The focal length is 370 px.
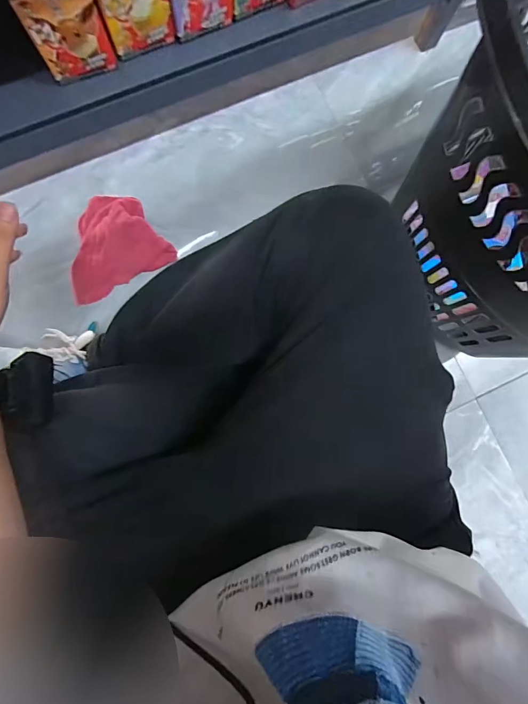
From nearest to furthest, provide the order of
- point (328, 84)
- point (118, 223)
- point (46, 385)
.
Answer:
point (46, 385) < point (118, 223) < point (328, 84)

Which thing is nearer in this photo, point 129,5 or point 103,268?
point 129,5

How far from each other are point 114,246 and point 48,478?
0.34 meters

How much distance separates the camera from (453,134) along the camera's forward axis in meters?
0.32

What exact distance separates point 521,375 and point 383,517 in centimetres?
37.8

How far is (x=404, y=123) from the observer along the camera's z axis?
2.027ft

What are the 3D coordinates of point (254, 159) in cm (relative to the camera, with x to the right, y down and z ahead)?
(-1.6, -32.1, 60.4)

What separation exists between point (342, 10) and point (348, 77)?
9.8 centimetres

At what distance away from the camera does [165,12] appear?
451mm

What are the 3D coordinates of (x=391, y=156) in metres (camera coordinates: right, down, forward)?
(0.216, -0.332, 0.614)

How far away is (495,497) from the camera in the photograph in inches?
22.45

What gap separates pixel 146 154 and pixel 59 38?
0.19 meters

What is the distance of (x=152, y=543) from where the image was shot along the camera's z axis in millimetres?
375

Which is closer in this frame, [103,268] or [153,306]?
[153,306]

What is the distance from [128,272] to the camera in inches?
22.15

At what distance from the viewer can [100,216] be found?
548 mm

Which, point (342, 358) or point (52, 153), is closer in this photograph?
point (342, 358)

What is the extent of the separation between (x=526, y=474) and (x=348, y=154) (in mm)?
588

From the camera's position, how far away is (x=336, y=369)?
41.4cm

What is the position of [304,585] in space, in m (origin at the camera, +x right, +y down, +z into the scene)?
(0.027, 0.154, 0.248)

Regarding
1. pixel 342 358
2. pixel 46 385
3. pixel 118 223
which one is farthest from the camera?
pixel 118 223

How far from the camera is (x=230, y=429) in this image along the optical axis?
0.41 meters

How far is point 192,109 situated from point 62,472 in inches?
24.59
